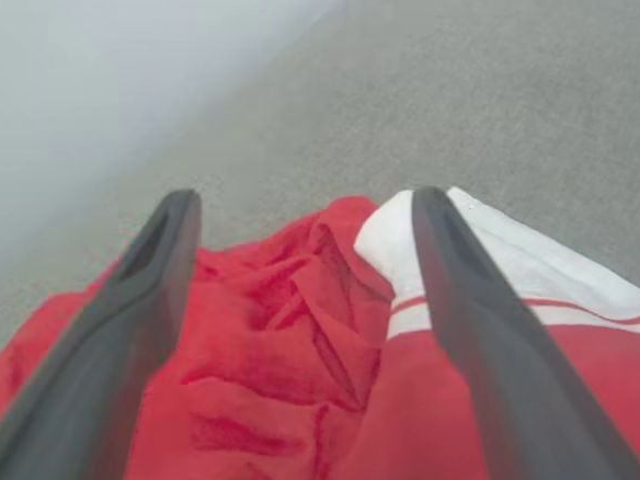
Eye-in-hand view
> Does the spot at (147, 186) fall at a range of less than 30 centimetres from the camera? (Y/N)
N
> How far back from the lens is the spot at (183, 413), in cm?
21.4 centimetres
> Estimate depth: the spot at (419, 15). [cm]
44.4 centimetres
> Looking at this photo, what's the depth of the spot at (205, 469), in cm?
19.1 centimetres
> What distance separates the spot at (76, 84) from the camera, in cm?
49.7 centimetres
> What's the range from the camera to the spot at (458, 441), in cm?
18.9 centimetres
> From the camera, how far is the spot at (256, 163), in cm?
35.9 centimetres
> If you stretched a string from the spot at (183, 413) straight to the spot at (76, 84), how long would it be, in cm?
39.8 centimetres
